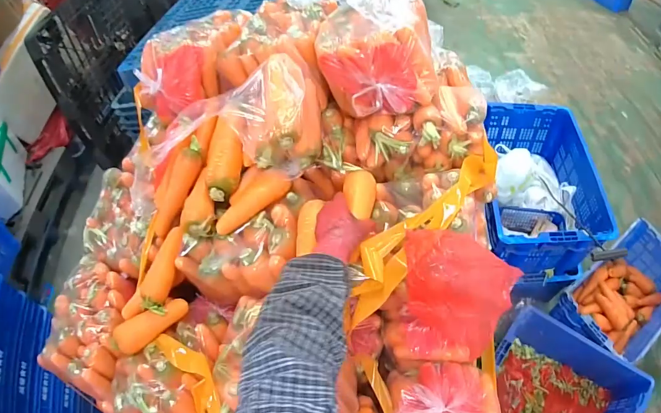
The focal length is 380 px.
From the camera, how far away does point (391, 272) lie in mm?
638

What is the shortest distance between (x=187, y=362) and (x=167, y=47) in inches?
27.84

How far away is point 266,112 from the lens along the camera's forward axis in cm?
66.3

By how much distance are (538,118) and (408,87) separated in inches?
31.71

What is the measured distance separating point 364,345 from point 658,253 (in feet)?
4.55

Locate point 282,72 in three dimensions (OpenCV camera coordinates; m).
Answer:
(-0.097, -0.245, 0.675)

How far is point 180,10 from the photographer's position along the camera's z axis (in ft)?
6.86

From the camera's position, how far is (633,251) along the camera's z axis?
1306 millimetres

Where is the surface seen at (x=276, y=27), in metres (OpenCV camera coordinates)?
(-0.159, -0.449, 0.893)

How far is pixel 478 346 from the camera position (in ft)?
2.22

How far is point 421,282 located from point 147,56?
86.5 cm

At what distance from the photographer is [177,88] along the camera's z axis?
88.3 centimetres

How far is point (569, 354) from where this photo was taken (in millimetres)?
1131

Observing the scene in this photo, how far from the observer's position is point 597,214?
1047 mm

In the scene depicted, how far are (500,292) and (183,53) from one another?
34.94 inches

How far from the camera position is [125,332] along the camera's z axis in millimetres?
677

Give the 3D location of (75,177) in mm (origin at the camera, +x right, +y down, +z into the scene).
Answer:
(-2081, -214, 2537)
